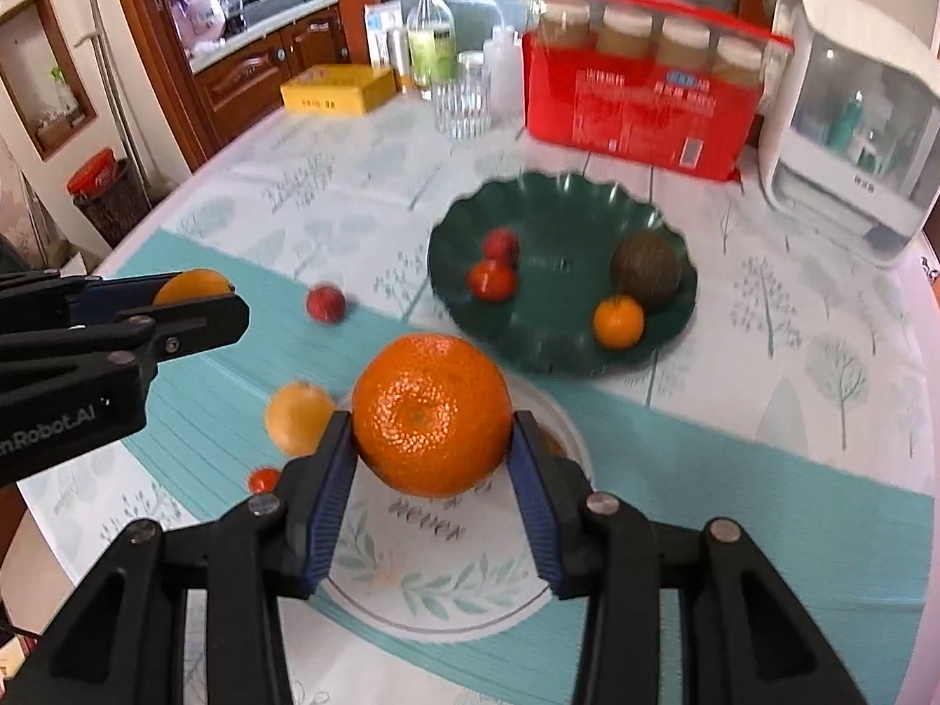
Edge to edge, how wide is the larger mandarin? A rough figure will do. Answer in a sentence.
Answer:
I'd put it at 4 centimeters.
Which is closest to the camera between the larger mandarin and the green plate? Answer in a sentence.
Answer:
The larger mandarin is closest.
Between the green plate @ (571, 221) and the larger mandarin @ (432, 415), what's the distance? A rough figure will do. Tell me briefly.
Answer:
~35 centimeters
